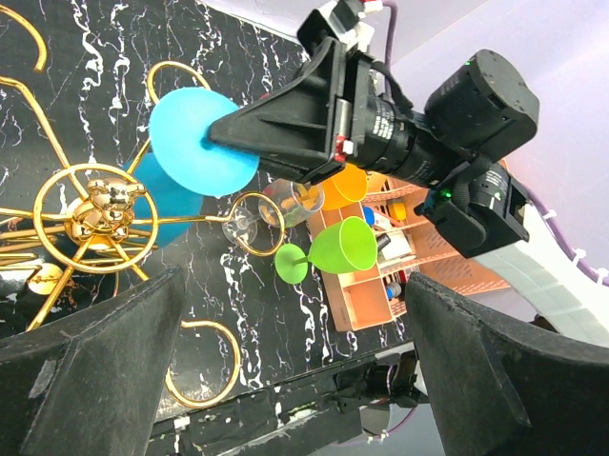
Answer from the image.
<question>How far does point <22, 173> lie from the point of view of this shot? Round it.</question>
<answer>~17 inches</answer>
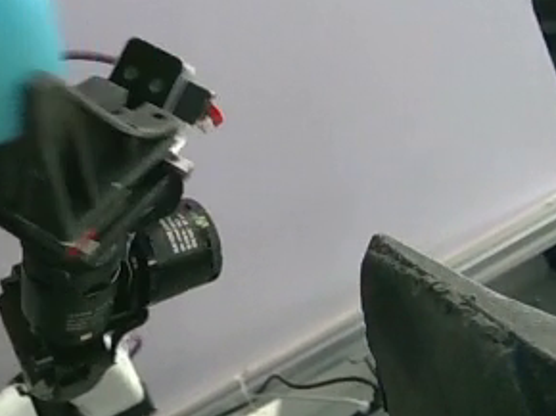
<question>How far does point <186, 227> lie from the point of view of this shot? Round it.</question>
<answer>~18 inches</answer>
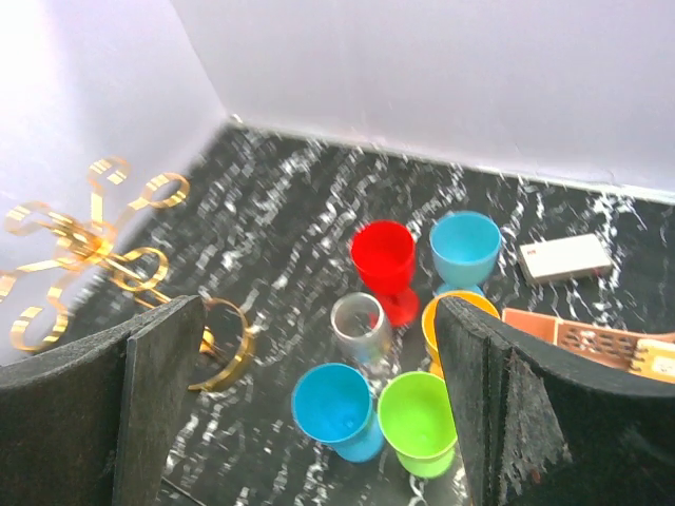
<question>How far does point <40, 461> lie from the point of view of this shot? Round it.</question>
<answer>~3 inches</answer>
